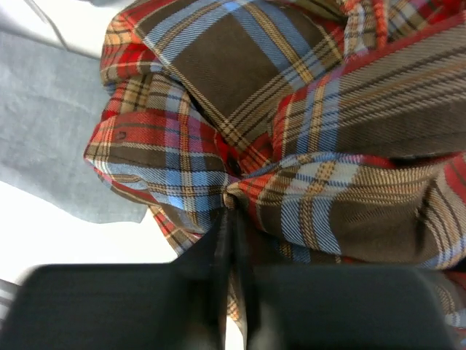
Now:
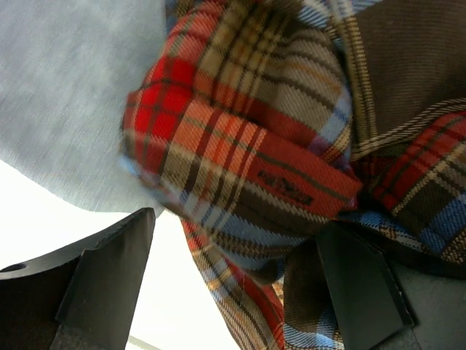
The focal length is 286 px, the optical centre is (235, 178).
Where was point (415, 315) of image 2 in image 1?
on the gripper
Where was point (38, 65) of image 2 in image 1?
[57, 142]
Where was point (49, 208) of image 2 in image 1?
[75, 235]
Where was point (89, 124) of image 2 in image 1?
[87, 168]
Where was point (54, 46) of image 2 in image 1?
[64, 130]
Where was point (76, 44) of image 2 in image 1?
[75, 126]
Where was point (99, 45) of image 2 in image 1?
[86, 124]
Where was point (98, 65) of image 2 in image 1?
[88, 134]
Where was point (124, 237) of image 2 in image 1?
on the gripper
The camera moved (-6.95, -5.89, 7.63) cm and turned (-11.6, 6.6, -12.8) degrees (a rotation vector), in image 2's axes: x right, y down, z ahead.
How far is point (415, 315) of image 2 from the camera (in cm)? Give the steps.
In image 1: it moves with the camera, so can't triangulate
Depth by eye ~ 6.6 cm
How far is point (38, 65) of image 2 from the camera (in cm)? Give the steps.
In image 1: (57, 142)
Lens distortion: small
Corrected for the turn = (57, 142) rotated by (11.6, -6.6, 12.8) degrees = (15, 26)
Disparity in y = 26 - 65 = -39 px
Pixels from centre = 26 - 178 = -152 px
Depth = (focal length * move down - pixels from centre * move ahead) / disparity = (286 * (-5.89) - (-152) * 7.63) / (-39) = (-1684.54 - (-1159.76)) / (-39) = -524.78 / (-39) = 13.5 cm
